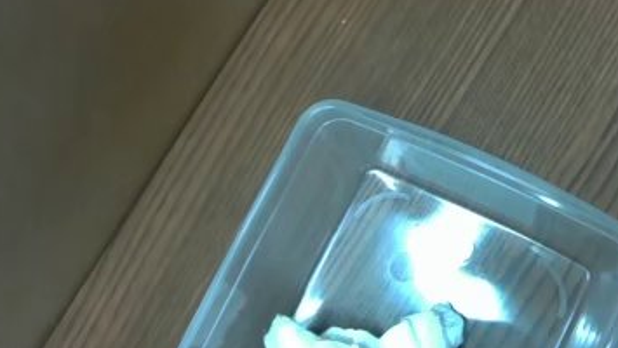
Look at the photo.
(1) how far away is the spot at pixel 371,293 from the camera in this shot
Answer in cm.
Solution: Around 36.3 centimetres
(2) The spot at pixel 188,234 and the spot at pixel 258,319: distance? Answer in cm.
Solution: Around 10.6 centimetres
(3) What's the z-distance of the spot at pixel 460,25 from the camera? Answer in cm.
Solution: Around 38.6 centimetres
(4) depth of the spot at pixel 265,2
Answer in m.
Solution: Around 0.445 metres
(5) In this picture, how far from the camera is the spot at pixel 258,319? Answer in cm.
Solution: Around 34.1 centimetres
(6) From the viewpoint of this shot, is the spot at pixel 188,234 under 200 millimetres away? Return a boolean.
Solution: False
